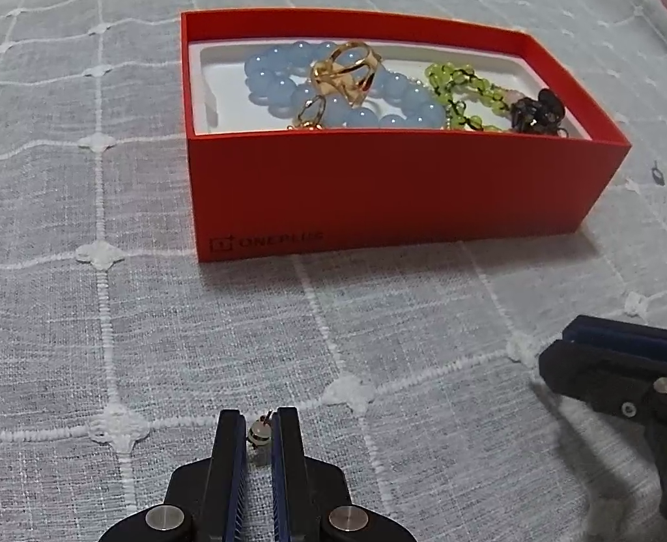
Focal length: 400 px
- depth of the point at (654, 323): 182 millimetres
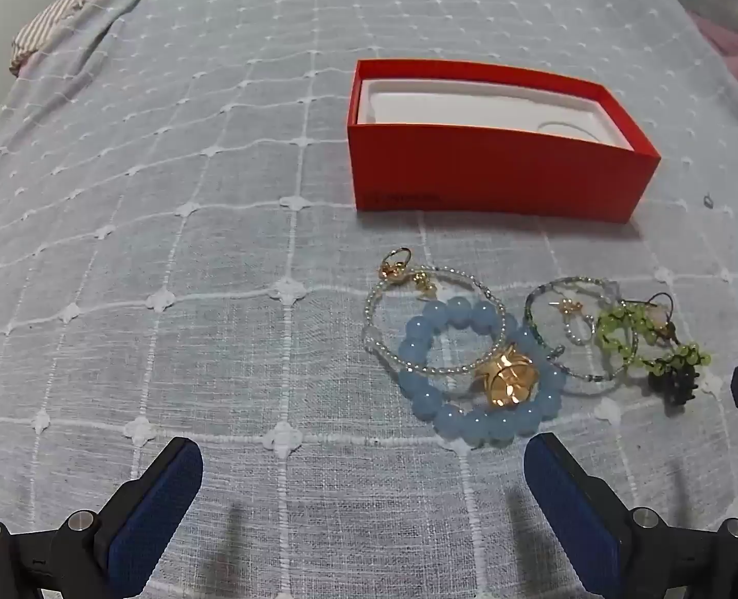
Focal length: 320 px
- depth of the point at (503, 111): 195 millimetres
